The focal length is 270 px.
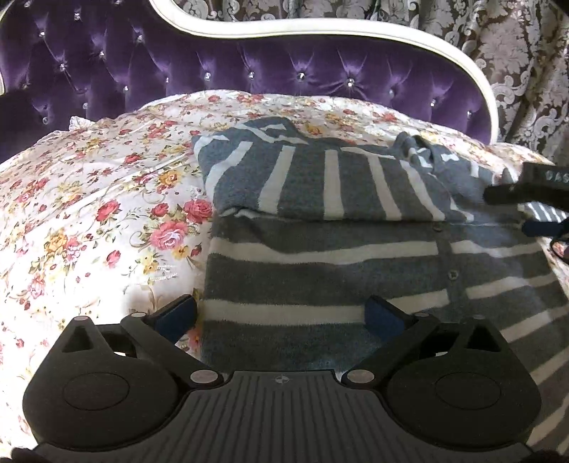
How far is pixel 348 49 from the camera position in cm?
39.5

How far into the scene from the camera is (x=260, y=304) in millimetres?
136

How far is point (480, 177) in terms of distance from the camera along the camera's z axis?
0.267 meters

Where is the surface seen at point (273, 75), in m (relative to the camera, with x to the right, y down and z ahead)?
(-0.015, -0.310, 0.439)

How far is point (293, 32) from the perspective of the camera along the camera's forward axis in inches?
15.87

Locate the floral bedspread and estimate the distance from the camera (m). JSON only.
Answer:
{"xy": [89, 196], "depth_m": 0.202}

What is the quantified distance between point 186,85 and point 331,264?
49.9 centimetres

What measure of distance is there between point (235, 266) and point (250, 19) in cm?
54.0

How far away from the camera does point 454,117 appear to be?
43.3cm

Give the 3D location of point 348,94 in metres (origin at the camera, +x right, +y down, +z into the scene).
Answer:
(0.128, -0.272, 0.440)

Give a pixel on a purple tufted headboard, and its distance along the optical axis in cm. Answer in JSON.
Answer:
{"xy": [249, 78], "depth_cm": 44.9}

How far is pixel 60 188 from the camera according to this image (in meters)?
0.218

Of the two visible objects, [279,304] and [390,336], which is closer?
[390,336]

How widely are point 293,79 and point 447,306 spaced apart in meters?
0.464

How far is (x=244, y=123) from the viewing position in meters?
0.289

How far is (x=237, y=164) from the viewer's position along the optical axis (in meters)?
0.203

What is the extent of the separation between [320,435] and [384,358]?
0.113 ft

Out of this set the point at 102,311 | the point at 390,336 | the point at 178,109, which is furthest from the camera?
the point at 178,109

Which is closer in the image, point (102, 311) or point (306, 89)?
point (102, 311)
